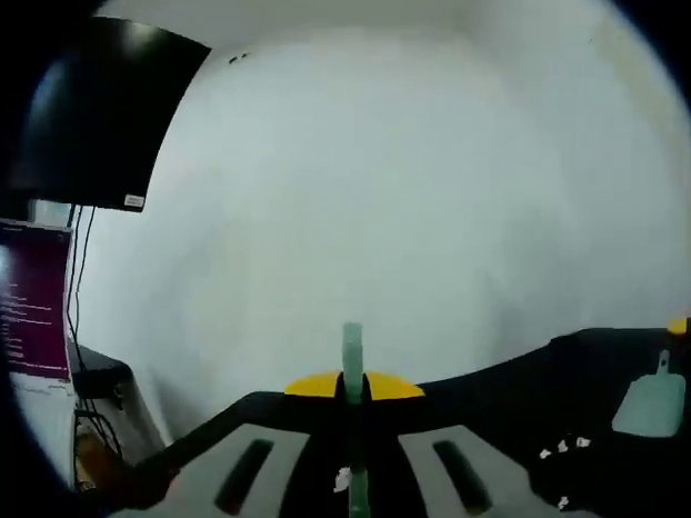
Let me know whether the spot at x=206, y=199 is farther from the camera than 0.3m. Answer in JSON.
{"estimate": true}
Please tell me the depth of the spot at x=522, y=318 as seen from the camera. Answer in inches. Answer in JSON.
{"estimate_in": 21.6}
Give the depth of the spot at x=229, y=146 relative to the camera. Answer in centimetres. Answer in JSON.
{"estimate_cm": 72.5}
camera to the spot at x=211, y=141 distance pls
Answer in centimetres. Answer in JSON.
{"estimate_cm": 74.1}
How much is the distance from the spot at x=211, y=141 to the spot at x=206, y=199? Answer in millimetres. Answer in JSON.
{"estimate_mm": 269}
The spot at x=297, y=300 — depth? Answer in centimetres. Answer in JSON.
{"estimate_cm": 61.5}
